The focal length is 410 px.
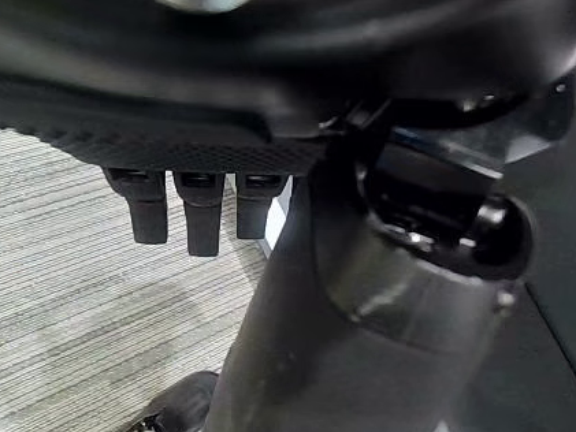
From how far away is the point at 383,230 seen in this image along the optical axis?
0.07 m

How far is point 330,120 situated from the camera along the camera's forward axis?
0.07m

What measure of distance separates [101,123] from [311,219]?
0.04 meters

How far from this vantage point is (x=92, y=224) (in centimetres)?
54.5

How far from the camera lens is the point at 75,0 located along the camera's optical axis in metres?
0.05

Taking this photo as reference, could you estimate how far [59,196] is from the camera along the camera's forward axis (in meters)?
0.54

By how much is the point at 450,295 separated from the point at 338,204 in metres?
0.02

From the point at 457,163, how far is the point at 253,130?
0.03 m

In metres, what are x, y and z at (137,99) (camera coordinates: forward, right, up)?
(0.057, -0.021, 0.016)

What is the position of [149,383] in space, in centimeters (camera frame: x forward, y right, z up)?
(51.5, -18.1, -21.9)

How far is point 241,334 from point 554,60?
3.00 inches

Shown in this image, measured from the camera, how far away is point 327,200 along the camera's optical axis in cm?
7.6

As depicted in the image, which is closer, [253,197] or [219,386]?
[219,386]

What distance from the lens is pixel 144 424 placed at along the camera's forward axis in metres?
0.47

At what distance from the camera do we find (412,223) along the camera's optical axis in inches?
3.00

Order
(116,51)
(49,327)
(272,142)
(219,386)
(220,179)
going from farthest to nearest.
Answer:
(49,327), (220,179), (219,386), (272,142), (116,51)

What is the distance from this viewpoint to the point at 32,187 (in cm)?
53.3

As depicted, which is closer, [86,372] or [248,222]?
[248,222]

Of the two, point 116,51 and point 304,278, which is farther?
point 304,278

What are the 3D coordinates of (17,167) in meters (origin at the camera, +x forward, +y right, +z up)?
(0.535, -0.364, 0.066)

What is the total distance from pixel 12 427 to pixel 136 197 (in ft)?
1.61

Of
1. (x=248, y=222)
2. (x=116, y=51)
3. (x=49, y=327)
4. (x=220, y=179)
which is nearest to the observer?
(x=116, y=51)
